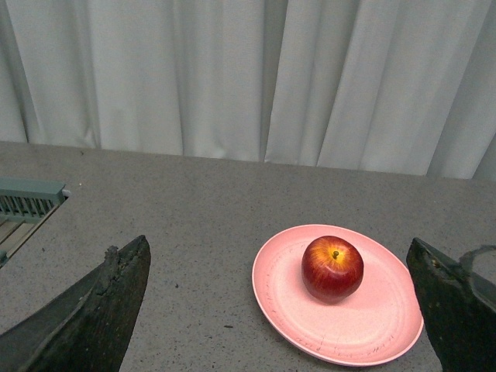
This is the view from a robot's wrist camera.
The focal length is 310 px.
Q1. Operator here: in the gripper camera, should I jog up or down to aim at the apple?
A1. down

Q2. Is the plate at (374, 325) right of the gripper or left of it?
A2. right

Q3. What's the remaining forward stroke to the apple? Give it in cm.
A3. 21

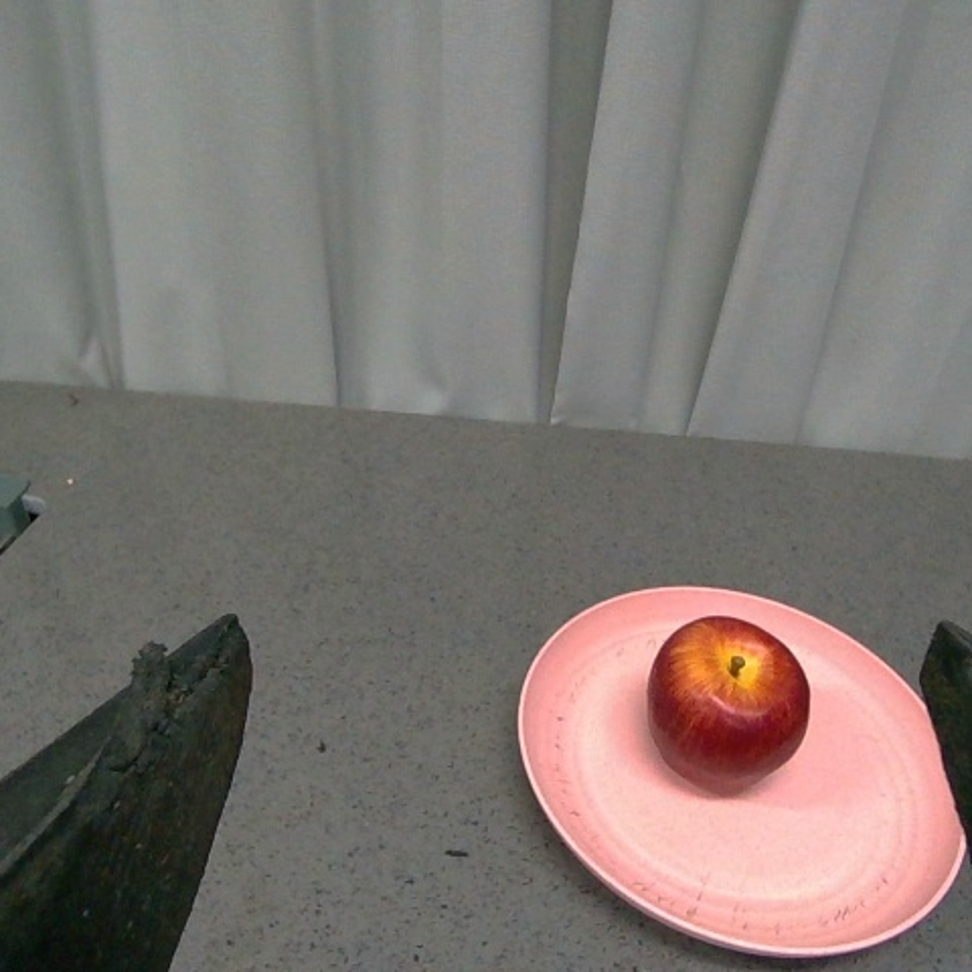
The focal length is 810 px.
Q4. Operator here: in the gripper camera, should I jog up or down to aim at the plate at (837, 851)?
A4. down

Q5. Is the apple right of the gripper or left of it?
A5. right

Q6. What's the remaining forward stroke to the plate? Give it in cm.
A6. 17

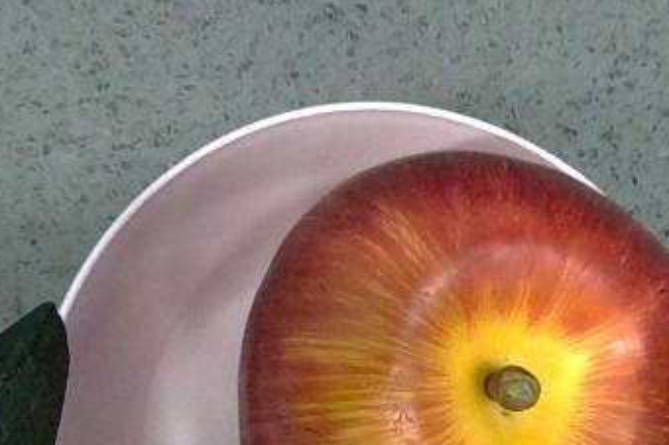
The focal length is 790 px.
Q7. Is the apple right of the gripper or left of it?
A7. right

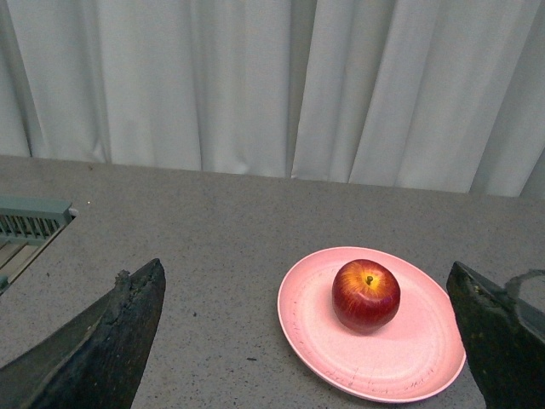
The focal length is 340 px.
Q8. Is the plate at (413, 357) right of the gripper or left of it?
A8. right

